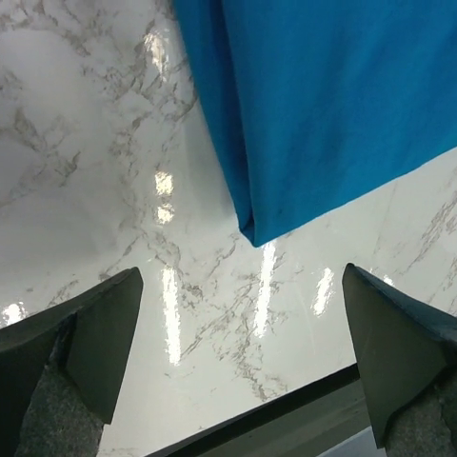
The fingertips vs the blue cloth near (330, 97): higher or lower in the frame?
lower

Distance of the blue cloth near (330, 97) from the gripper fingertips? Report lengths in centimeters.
8.7

